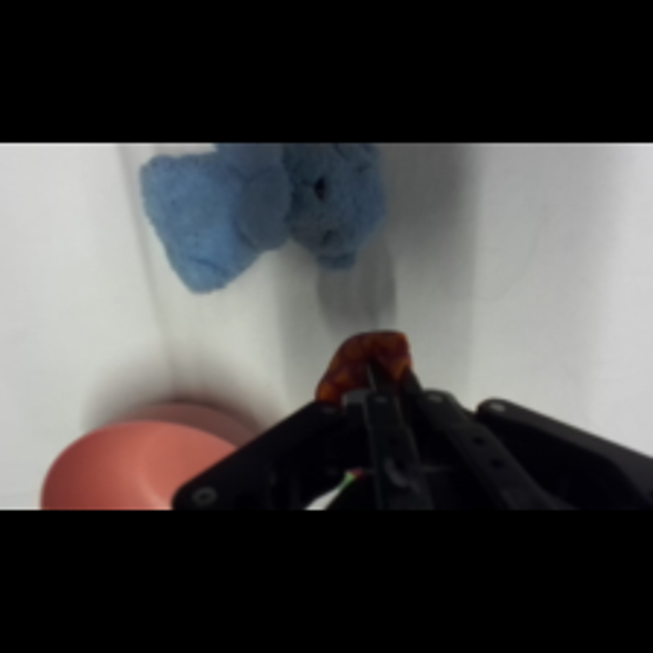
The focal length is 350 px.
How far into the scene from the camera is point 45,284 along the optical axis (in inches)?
10.04

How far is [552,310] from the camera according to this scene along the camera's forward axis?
254 mm

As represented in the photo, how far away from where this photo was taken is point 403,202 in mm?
233

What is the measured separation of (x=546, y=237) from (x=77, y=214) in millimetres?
319

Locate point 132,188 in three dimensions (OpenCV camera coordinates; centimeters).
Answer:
(-12.9, -9.5, 23.4)

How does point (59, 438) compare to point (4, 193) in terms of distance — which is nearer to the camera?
point (4, 193)

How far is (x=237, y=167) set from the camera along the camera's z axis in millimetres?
181

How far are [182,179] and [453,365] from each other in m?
0.221

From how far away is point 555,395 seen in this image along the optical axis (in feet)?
0.901

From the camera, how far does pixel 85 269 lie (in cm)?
25.1

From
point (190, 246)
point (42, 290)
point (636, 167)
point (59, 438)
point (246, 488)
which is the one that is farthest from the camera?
point (59, 438)

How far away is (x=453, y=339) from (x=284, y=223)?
0.152 metres

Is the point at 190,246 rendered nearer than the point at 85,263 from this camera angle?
Yes

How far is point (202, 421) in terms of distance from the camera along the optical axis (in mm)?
245

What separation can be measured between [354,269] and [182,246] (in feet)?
0.367

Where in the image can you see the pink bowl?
(129, 464)

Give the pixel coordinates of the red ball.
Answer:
(374, 360)

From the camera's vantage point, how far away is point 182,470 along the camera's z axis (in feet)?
0.990

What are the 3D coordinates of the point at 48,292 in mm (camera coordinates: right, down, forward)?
(-204, -28, 257)
